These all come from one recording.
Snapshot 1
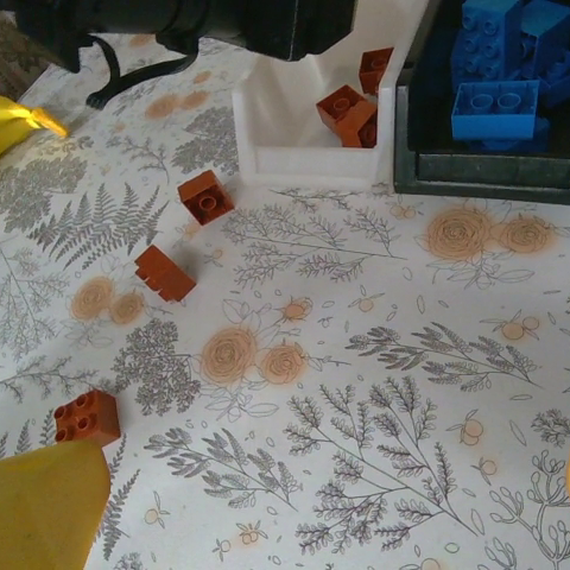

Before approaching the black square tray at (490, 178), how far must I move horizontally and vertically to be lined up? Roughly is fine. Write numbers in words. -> Four inches right, then zero inches up
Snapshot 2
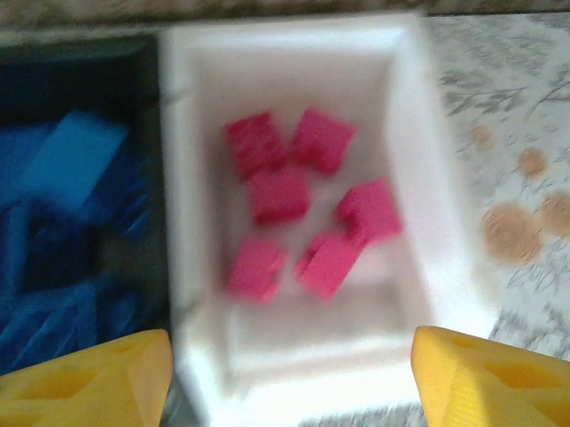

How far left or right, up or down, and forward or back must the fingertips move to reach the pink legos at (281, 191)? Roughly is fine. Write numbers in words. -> Zero inches left, then zero inches up, then four inches forward
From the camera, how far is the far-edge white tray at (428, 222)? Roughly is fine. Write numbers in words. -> Six inches
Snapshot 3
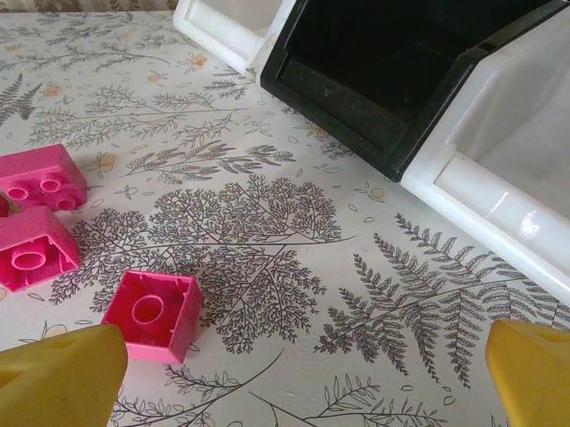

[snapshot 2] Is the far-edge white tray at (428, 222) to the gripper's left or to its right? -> Right
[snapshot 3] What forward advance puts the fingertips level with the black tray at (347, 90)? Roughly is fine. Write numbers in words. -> Six inches
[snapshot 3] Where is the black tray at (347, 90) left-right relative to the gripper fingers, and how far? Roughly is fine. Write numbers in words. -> One inch right
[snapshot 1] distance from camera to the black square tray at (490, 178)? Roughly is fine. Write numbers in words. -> Eleven inches
